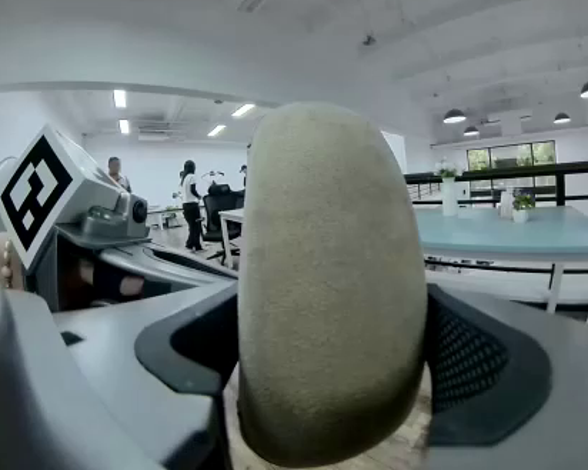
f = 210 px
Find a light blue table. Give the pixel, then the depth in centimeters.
<531, 235>, 55.5 cm
